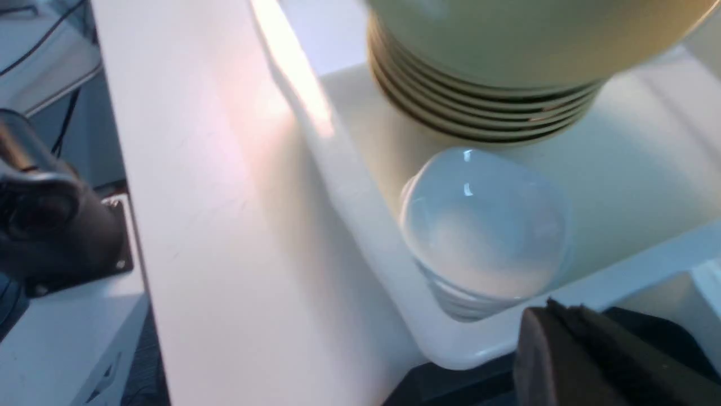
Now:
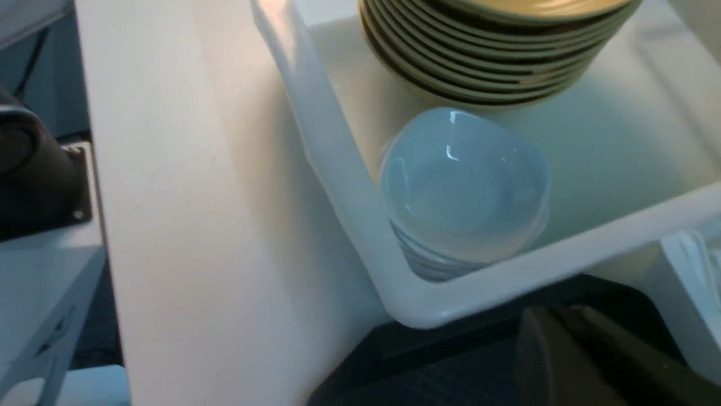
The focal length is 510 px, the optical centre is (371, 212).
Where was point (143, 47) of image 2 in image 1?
[171, 102]
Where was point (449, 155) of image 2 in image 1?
[468, 193]
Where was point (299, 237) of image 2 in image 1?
[327, 279]
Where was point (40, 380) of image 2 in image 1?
out of view
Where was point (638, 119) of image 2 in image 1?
[653, 148]
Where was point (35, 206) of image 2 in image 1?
[76, 260]
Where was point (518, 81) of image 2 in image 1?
[533, 120]
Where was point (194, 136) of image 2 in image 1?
[222, 185]
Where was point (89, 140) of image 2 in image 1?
[126, 191]
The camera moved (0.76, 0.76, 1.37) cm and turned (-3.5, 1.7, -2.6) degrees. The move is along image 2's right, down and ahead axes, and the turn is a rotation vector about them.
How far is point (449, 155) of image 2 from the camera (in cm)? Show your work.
Match in image 1: (468, 193)
Lens distortion: small
With the camera's turn undone = (468, 193) rotated by (3.5, -1.7, 2.6) degrees = (454, 166)
Parallax in y = 166 - 155 = 11 px
Pixels from centre = 166 - 212 = -46 px
Depth = (focal length * move down - pixels from centre * move ahead) / parallax = (510 * 0.76 - (-46) * 1.37) / 11 = (387.6 - (-63.02)) / 11 = 450.62 / 11 = 41.0 cm
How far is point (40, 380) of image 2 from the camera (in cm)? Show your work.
Match in image 1: out of view, so can't triangulate
Estimated depth: about 48.1 cm
